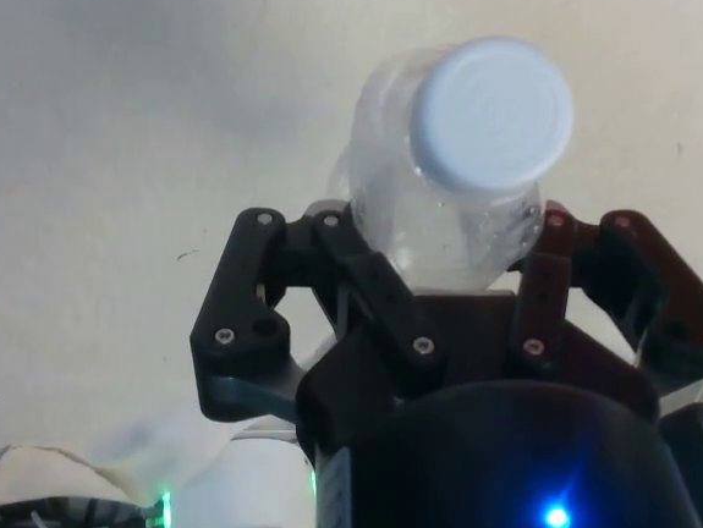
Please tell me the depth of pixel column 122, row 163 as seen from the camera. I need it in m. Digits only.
0.428

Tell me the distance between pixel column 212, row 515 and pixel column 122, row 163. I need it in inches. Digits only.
14.1

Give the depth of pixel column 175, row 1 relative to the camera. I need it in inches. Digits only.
14.1

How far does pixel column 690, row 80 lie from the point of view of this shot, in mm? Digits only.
467

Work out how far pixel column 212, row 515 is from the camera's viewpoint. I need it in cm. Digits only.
65.0

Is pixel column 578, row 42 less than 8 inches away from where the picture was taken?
no

